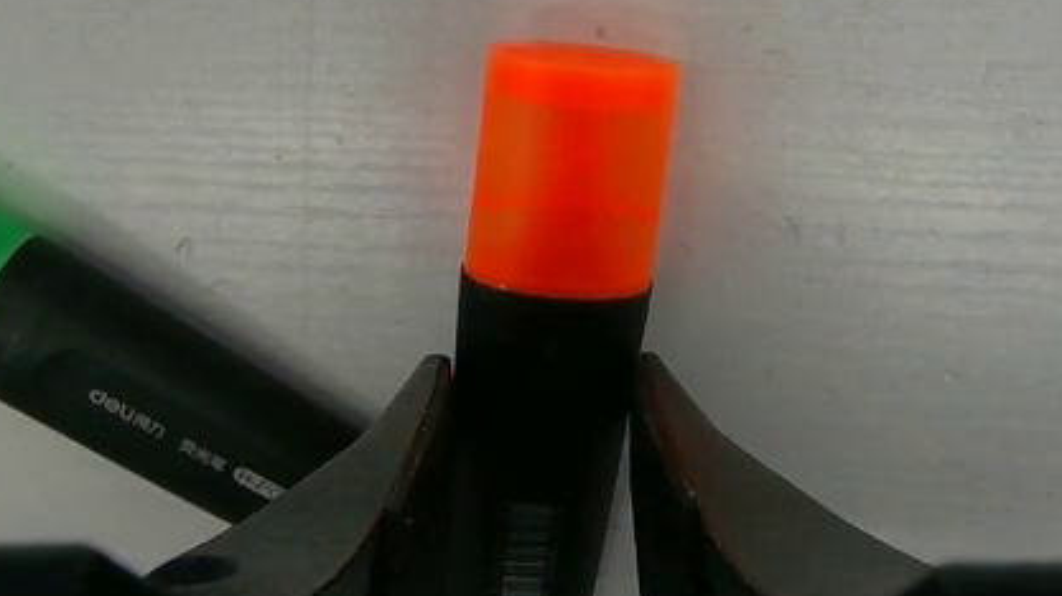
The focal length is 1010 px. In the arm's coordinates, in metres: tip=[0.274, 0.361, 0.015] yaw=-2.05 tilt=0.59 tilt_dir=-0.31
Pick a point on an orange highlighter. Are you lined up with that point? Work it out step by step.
Orange highlighter: pixel (561, 253)
Going straight down, the gripper lands at: (548, 362)
Gap right in the image ≈ 0.002 m
Gap up in the image ≈ 0.020 m
Image right, in the arm's axes = (cos(yaw), sin(yaw)) = (cos(-2.05), sin(-2.05)) = (-0.461, -0.887)
Image up, in the arm's axes = (-sin(yaw), cos(yaw)) = (0.887, -0.461)
Move = gap right · image right + gap up · image up = 0.002 · (-0.461, -0.887) + 0.020 · (0.887, -0.461) = (0.017, -0.011) m
Goal = tip + move = (0.274, 0.361) + (0.017, -0.011) = (0.291, 0.350) m
Distance to move = √(0.017² + (-0.011)²) = 0.02025 m
Lined up (within 0.02 m)? 0.02025 ≥ 0.02, so no
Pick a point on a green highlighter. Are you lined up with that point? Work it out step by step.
Green highlighter: pixel (29, 329)
Going straight down, the gripper lands at: (548, 362)
Gap right in the image ≈ -0.077 m
Gap up in the image ≈ 0.005 m
Image right, in the arm's axes = (cos(yaw), sin(yaw)) = (cos(-2.05), sin(-2.05)) = (-0.461, -0.887)
Image up, in the arm's axes = (-sin(yaw), cos(yaw)) = (0.887, -0.461)
Move = gap right · image right + gap up · image up = -0.077 · (-0.461, -0.887) + 0.005 · (0.887, -0.461) = (0.040, 0.066) m
Goal = tip + move = (0.274, 0.361) + (0.040, 0.066) = (0.314, 0.427) m
Distance to move = √(0.040² + 0.066²) = 0.077 m
Lined up (within 0.02 m)? 0.077 ≥ 0.02, so no
